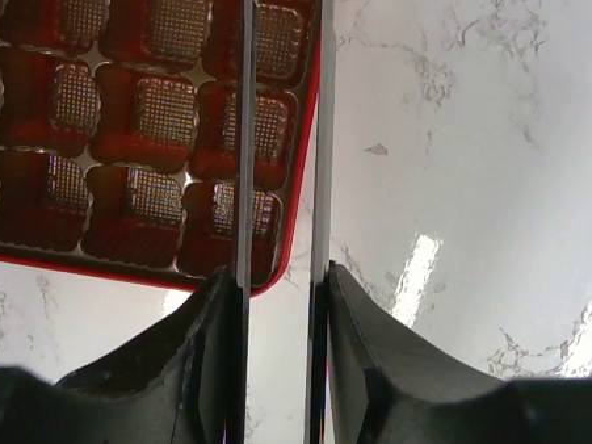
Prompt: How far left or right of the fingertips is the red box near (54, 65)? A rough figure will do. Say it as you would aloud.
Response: Left: ten centimetres

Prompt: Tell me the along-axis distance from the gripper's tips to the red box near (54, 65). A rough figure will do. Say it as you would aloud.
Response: Eleven centimetres

